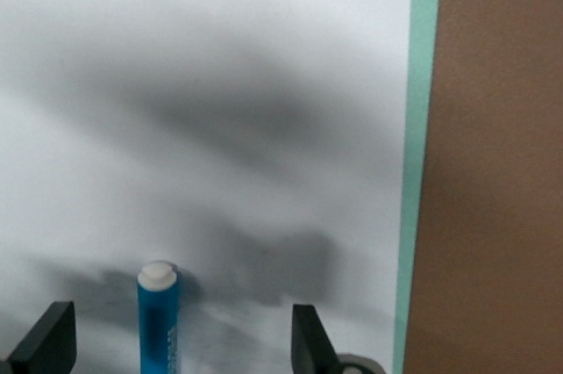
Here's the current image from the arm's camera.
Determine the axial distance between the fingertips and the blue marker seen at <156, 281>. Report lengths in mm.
15

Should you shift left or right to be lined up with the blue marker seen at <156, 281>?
left

